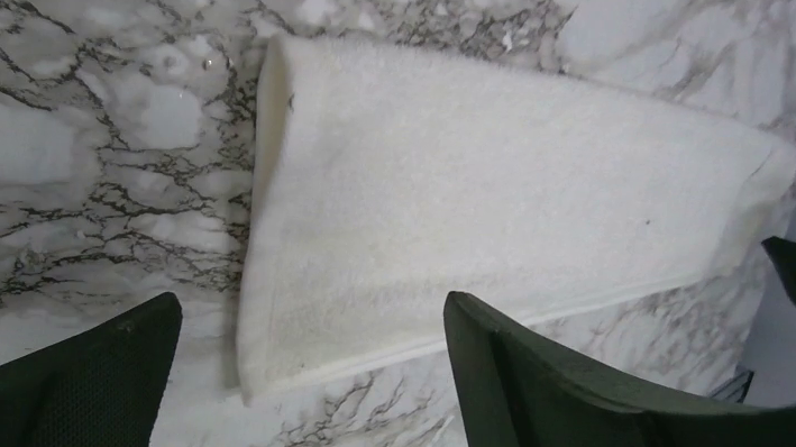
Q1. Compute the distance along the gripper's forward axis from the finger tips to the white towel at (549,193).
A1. 13 cm

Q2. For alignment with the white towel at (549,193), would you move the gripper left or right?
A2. Right

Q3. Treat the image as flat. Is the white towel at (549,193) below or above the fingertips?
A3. Above

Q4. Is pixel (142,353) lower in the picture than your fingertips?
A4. Yes

